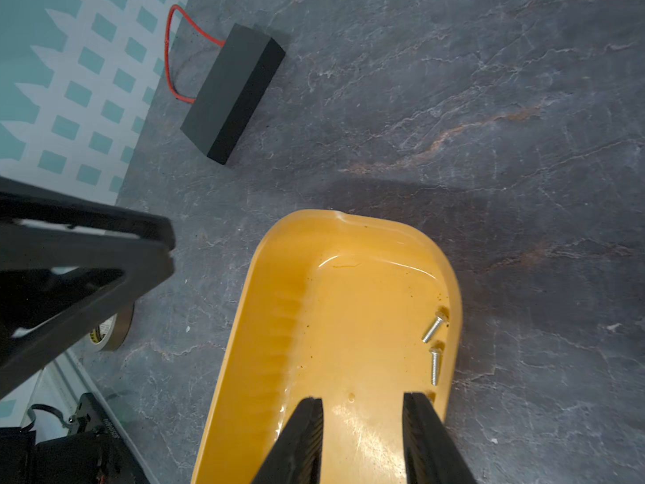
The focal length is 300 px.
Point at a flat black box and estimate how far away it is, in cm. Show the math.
Pixel: (233, 92)
Edges: (199, 148), (263, 33)
Size in the image = √((263 − 199)² + (148 − 33)²) = 132 px
Actual size ≈ 16.1 cm
Depth = focal length × actual size / size in the image = 300 × 16.1 / 132 = 36.6 cm
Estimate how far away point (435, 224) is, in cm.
24.0
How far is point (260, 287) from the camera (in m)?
0.244
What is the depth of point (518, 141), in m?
0.221
